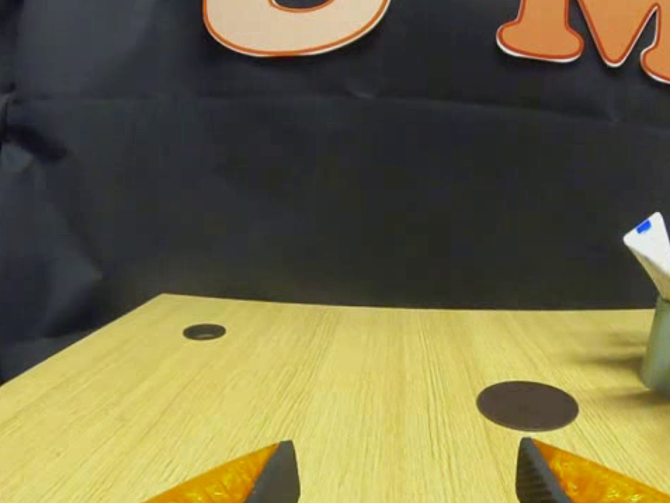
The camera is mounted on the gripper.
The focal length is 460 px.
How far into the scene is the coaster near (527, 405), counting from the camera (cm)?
41.0

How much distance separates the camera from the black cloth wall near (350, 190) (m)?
0.651

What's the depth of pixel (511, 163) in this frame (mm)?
602

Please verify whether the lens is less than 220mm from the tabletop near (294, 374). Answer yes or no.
no

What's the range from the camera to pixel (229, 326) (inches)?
24.7

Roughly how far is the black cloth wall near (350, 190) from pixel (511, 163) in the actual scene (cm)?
24.1

